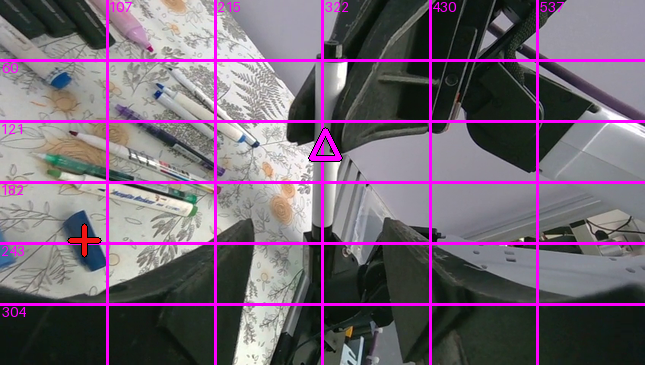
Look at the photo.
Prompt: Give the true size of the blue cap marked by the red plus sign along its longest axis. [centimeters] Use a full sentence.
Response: Measured end to end, the blue cap marked by the red plus sign is approximately 4.1 cm.

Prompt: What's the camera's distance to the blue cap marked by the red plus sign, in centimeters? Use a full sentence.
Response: The range from the camera to the blue cap marked by the red plus sign is 21.9 cm.

